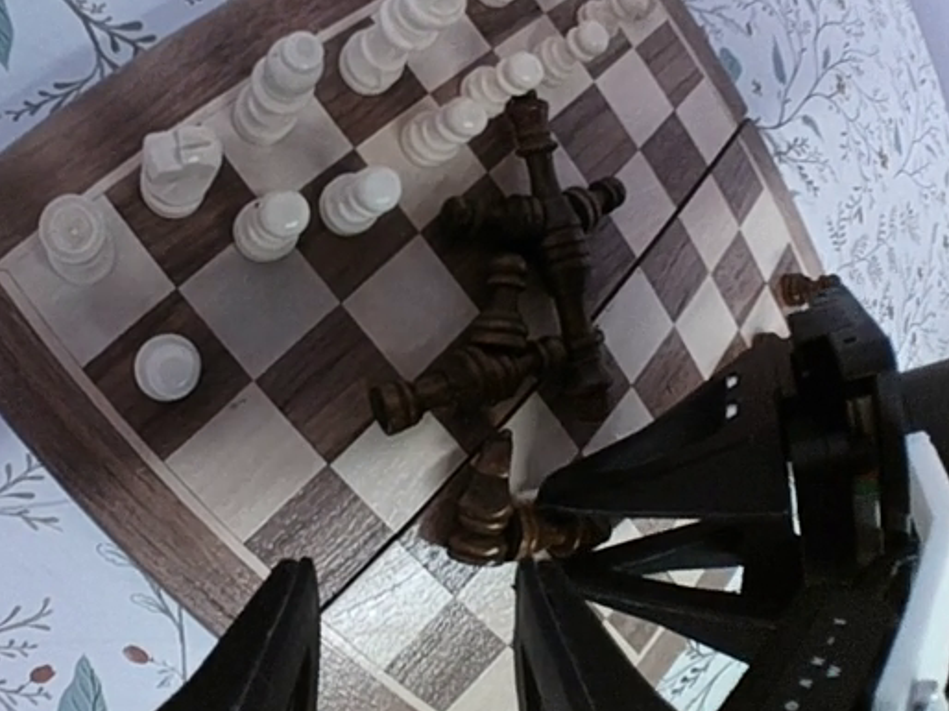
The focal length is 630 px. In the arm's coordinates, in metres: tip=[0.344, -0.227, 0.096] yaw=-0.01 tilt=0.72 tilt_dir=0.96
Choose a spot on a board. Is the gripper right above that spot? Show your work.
Board: at (15, 314)
Spot straight below the gripper: (303, 498)
Gap right in the image ≈ -0.072 m
Gap up in the image ≈ 0.044 m
Image right, in the arm's axes = (cos(yaw), sin(yaw)) = (cos(-0.01), sin(-0.01)) = (1.000, -0.010)
Image up, in the arm's axes = (-sin(yaw), cos(yaw)) = (0.010, 1.000)
Move = gap right × image right + gap up × image up = -0.072 × (1.000, -0.010) + 0.044 × (0.010, 1.000) = (-0.072, 0.045) m
Goal = tip + move = (0.344, -0.227) + (-0.072, 0.045) = (0.272, -0.182) m
Length of the move = √((-0.072)² + 0.045²) = 0.085 m
Lined up (within 0.02 m)? 0.085 ≥ 0.02, so no
